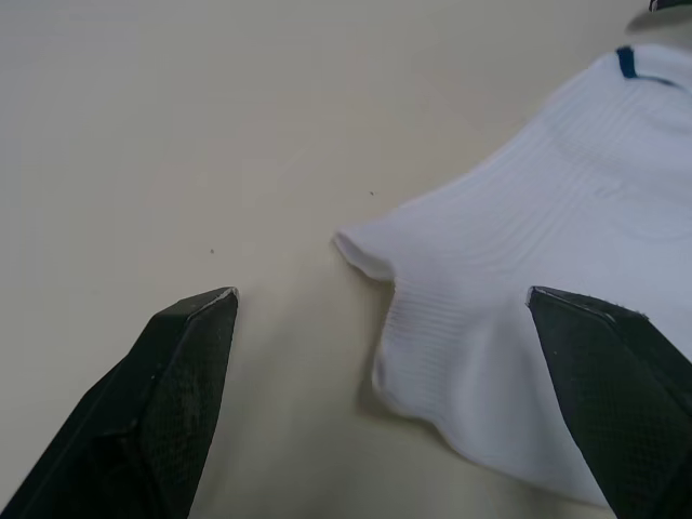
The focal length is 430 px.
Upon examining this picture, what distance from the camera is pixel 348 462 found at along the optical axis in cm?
10.4

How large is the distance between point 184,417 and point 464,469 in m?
0.070

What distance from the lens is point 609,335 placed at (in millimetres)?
71

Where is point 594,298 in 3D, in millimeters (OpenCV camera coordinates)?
(49, 8, 85)

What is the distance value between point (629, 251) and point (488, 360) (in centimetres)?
6.9

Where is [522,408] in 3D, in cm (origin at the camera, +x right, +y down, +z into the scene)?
(4.5, 3.9, 11.1)

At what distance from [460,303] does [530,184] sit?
0.065 m

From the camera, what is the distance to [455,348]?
0.120 metres

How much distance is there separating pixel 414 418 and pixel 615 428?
52 millimetres

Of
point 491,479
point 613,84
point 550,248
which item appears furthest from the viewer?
point 613,84

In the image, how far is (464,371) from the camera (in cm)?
11.6

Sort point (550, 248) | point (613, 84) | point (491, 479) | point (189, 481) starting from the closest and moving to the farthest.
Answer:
point (189, 481) → point (491, 479) → point (550, 248) → point (613, 84)

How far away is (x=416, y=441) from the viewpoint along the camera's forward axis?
10.8 cm

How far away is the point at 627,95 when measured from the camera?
197 mm

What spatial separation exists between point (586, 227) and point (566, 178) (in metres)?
0.025

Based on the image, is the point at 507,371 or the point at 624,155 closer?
the point at 507,371

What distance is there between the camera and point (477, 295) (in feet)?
0.425

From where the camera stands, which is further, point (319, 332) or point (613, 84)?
point (613, 84)

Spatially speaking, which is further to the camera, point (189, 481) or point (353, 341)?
point (353, 341)

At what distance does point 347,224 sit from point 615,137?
124mm

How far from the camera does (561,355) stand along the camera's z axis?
8.7 centimetres

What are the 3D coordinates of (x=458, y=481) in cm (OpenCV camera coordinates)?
(2.7, 5.4, 10.3)

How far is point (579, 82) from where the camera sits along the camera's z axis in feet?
0.663
